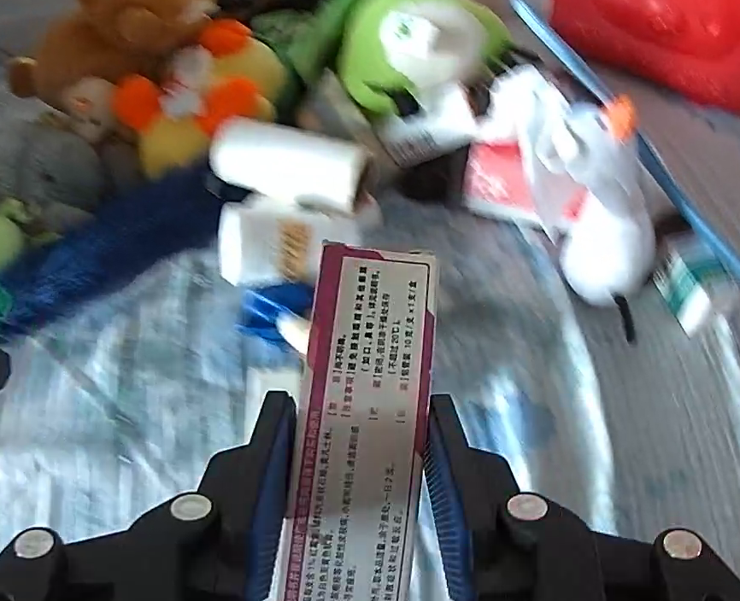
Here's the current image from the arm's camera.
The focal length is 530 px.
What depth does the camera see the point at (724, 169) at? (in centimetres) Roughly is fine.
The depth is 45 centimetres.

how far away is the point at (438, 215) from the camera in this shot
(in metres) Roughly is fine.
I'd estimate 0.39 metres.

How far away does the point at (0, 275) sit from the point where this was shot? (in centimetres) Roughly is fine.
Somewhere near 30 centimetres.

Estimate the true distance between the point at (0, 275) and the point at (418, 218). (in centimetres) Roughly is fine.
Straight line: 31 centimetres.

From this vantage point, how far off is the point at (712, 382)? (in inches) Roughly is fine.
About 11 inches.

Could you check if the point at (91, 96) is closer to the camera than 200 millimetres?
nope

